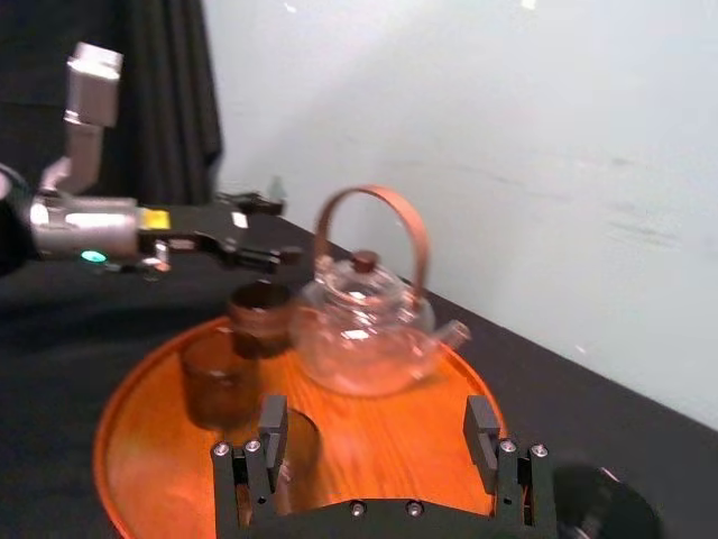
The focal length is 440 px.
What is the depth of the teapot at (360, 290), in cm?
41.6
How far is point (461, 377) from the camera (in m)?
0.448
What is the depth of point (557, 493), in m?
0.289
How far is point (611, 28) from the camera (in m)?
0.407
